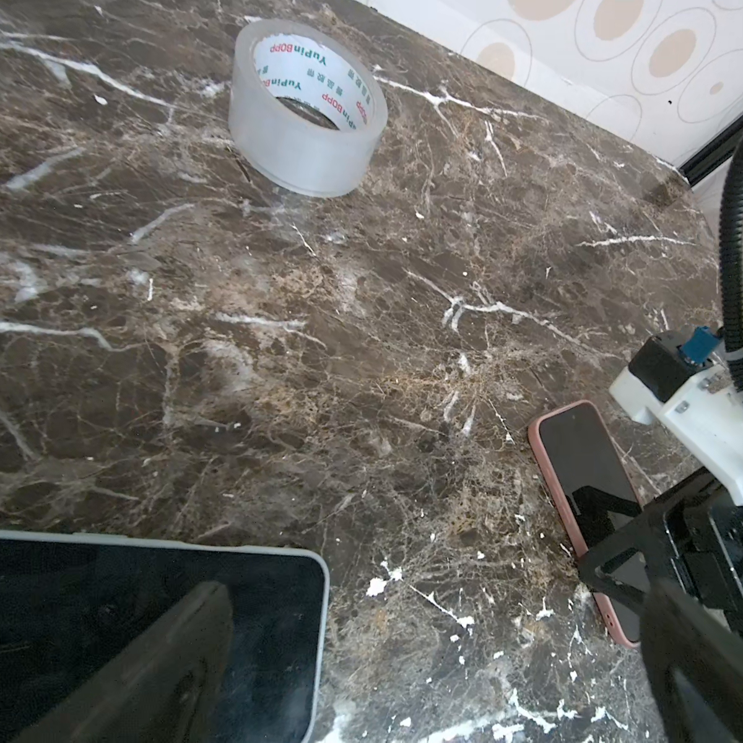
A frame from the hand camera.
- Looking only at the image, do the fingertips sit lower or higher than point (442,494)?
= Lower
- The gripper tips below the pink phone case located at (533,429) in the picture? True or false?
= True
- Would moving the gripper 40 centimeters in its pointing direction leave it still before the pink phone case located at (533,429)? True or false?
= False
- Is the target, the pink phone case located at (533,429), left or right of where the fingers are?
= right
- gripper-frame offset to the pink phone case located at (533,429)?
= Right 7.7 centimeters, down 8.1 centimeters and forward 18.9 centimeters
